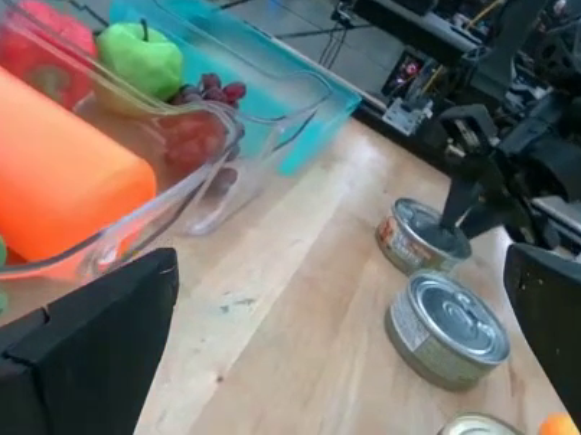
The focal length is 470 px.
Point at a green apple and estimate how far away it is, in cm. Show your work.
Location: (139, 54)
Endpoints: (106, 29), (180, 85)
Apparent size = sqrt((180 - 106)^2 + (85 - 29)^2) = 93 px
True size: about 7.4 cm
Distance from the camera = focal length * true size / apparent size = 470 * 7.4 / 93 = 37.4 cm
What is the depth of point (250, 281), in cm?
33.2
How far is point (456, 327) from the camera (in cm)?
33.9
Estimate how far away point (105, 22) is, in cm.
46.6
